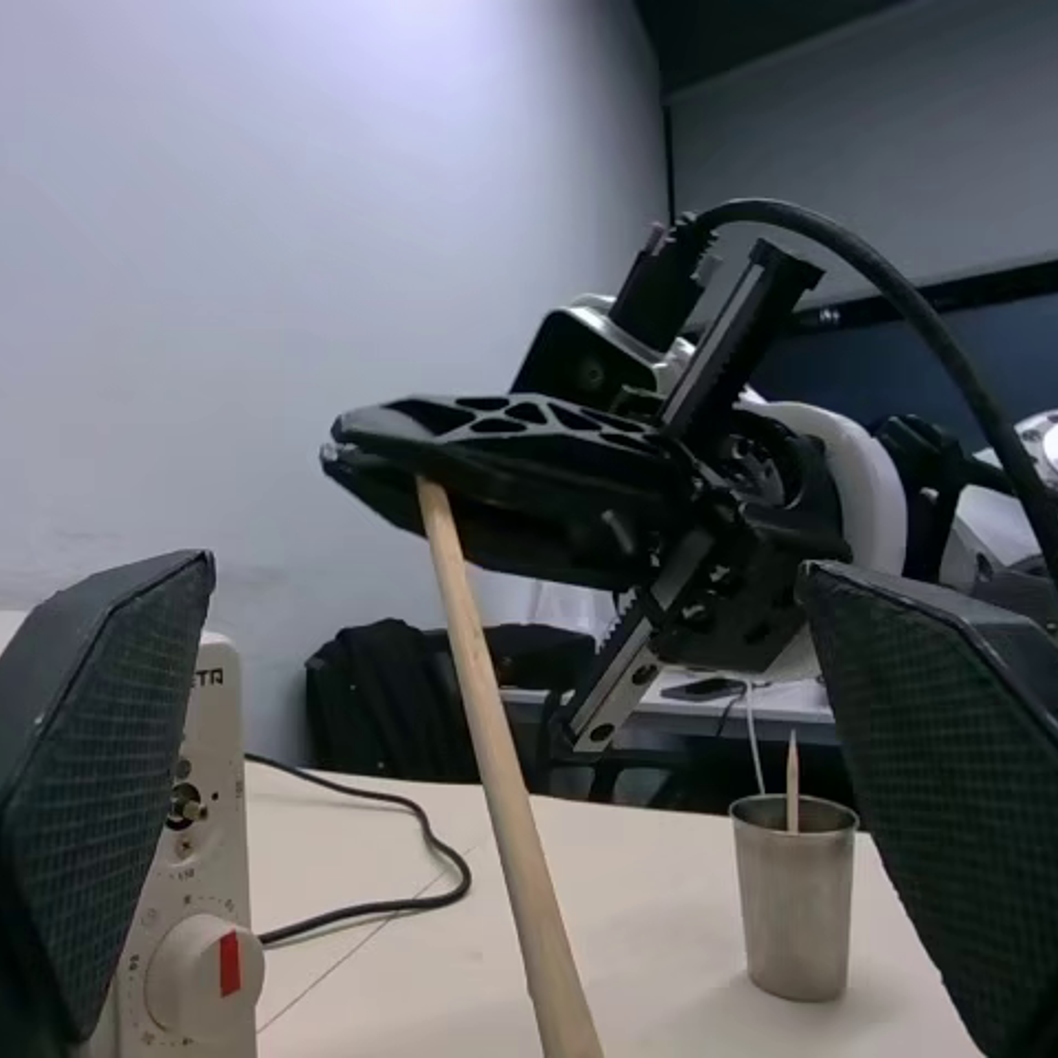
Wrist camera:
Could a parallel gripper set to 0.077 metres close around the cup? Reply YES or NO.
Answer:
YES
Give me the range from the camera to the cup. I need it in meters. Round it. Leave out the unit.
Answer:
0.41
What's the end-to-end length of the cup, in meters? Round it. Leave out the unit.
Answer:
0.08
